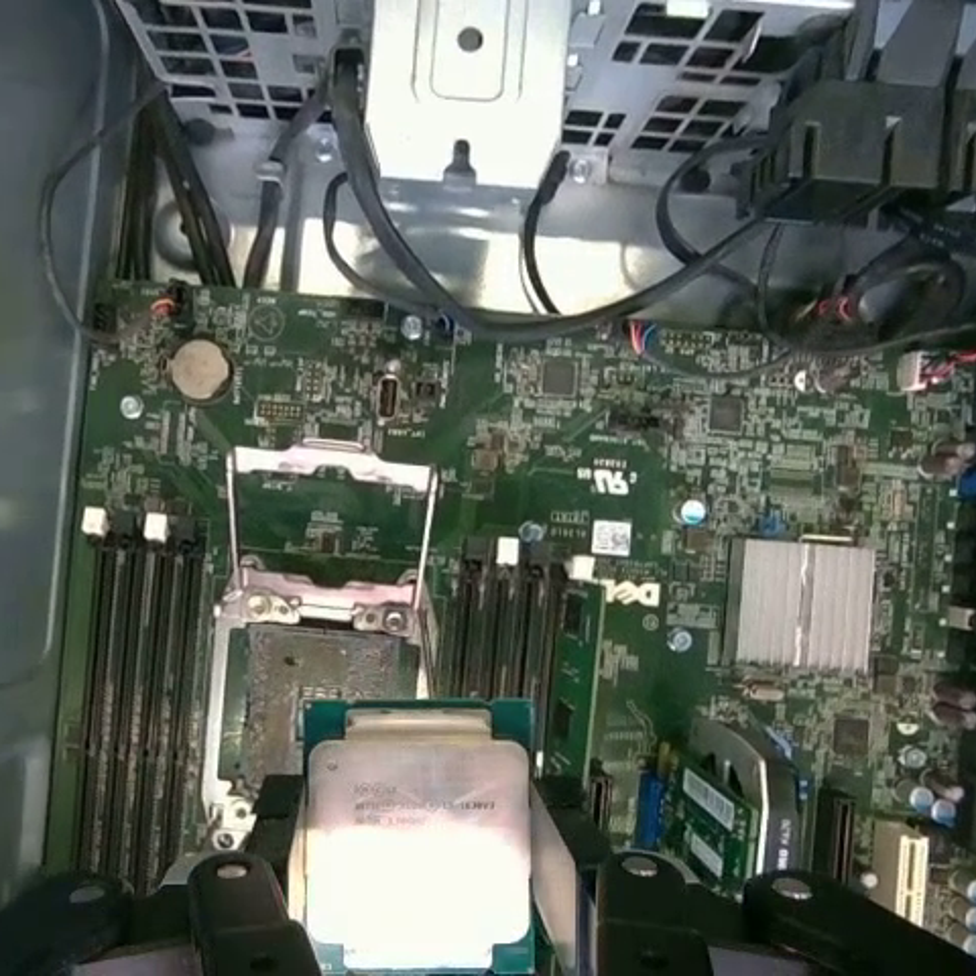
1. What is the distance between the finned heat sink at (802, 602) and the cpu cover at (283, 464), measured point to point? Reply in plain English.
roughly 0.175 m
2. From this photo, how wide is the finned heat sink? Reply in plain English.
Around 0.046 m across.
